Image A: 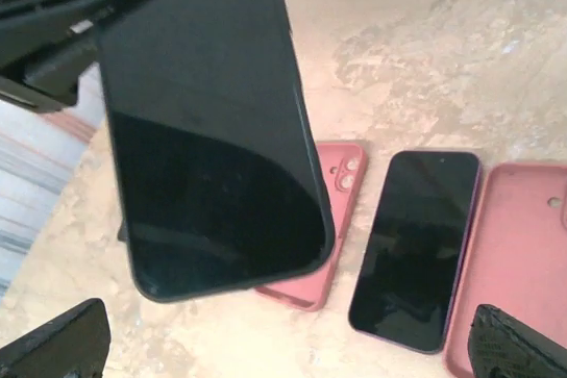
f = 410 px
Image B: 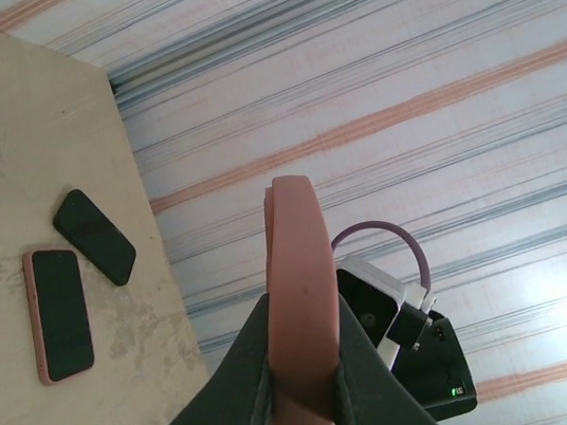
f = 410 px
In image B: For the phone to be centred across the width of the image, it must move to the right.
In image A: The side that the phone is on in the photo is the right.
